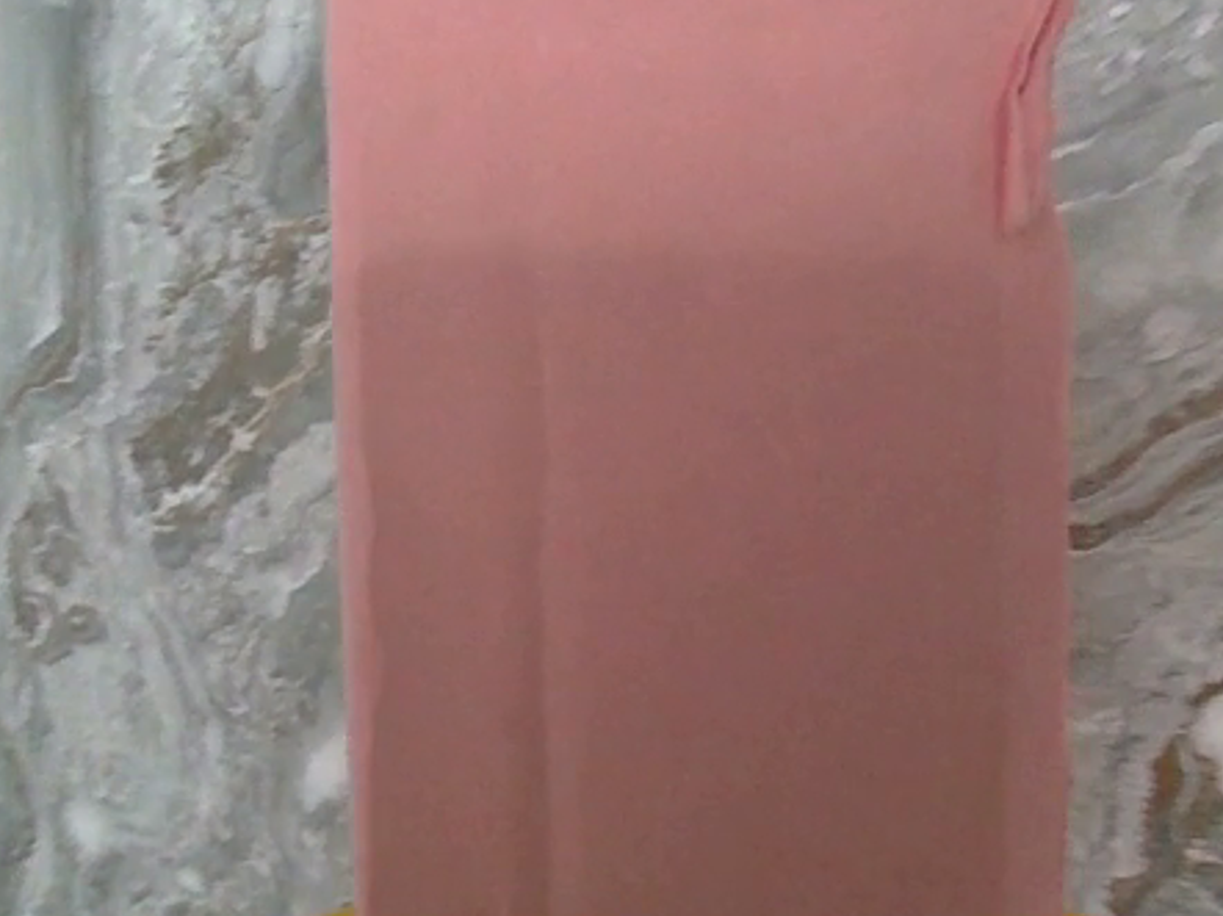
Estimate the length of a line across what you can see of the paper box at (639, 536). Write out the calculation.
Actual size ≈ 4.0 cm
Edge pixels: (344, 536), (1063, 536)
Apparent size = 1063 - 344 = 719 px
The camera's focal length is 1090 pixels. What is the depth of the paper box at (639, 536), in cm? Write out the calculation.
Depth = focal length * actual size / apparent size = 1090 * 4.0 / 719 = 6.1 cm
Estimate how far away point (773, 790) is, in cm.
6.0
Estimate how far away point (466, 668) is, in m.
0.060
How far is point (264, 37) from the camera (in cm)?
22.3
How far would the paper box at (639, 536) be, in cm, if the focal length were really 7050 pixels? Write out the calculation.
Depth = focal length * actual size / apparent size = 7050 * 4.0 / 719 = 39.2 cm
